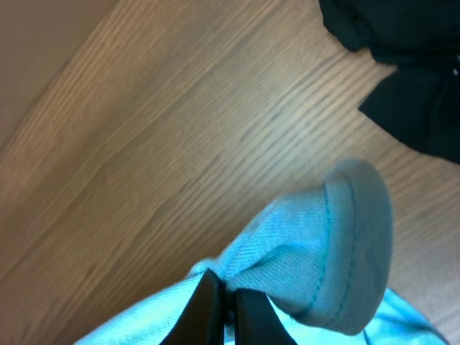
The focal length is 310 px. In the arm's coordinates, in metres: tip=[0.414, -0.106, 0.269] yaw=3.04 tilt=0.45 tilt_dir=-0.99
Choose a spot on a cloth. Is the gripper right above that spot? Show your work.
Cloth: at (453, 104)
Going straight down, the gripper lands at: (299, 184)
Offset right in the picture: about 0.145 m
Offset up in the picture: about 0.084 m
Picture right, in the arm's axes = (cos(yaw), sin(yaw)) = (cos(3.04), sin(3.04)) = (-0.995, 0.101)
Picture up, in the arm's axes = (-sin(yaw), cos(yaw)) = (-0.101, -0.995)
Move = offset right * picture right + offset up * picture up = 0.145 * (-0.995, 0.101) + 0.084 * (-0.101, -0.995) = (-0.153, -0.069) m
Target = tip + move = (0.414, -0.106) + (-0.153, -0.069) = (0.261, -0.175) m
Length of the move = sqrt((-0.153)^2 + (-0.069)^2) = 0.168 m
Lined up (within 0.02 m)? 0.168 >= 0.02, so no
